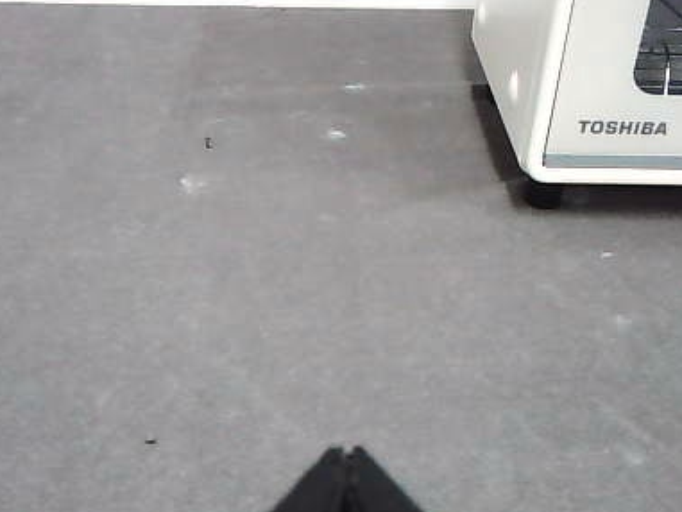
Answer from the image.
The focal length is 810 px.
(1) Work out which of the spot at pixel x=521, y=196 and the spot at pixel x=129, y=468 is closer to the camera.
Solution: The spot at pixel x=129, y=468.
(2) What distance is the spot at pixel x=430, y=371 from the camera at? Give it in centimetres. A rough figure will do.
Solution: About 31 centimeters.
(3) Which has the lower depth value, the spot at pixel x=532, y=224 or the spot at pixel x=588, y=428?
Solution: The spot at pixel x=588, y=428.
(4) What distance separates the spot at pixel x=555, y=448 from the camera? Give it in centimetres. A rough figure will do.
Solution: About 28 centimeters.
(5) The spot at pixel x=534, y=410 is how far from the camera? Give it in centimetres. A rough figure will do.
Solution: About 29 centimeters.
